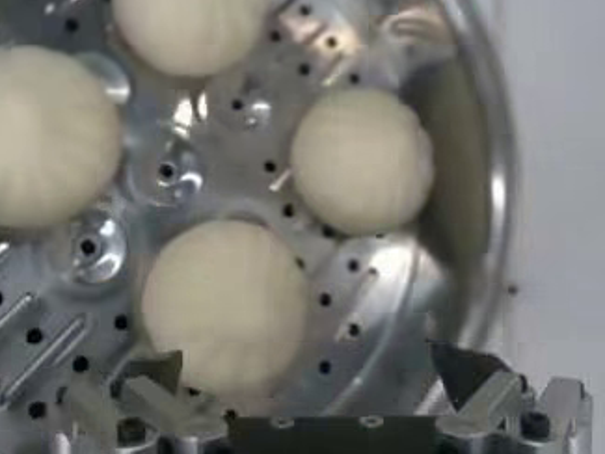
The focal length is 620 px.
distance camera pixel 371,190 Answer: 281 mm
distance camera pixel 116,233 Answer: 273 mm
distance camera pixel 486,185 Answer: 281 mm
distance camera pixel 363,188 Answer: 281 mm
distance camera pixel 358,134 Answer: 280 mm
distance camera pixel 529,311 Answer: 459 mm
